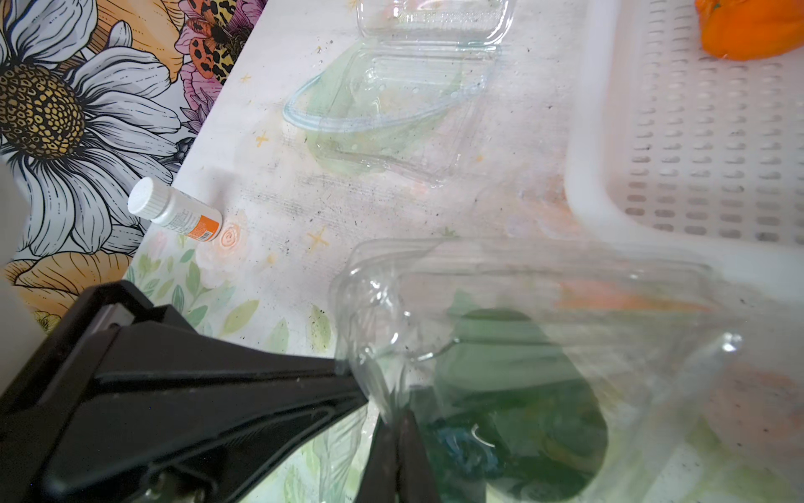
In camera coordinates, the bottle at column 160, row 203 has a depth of 29.5 centimetres.
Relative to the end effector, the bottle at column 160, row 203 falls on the left.
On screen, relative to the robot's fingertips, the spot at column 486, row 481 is lower.
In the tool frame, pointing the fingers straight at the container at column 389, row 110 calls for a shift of 0.8 centimetres to the left and 8.8 centimetres up.
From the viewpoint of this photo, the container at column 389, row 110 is 30.7 centimetres away.
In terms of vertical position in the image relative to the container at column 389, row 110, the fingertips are further down.
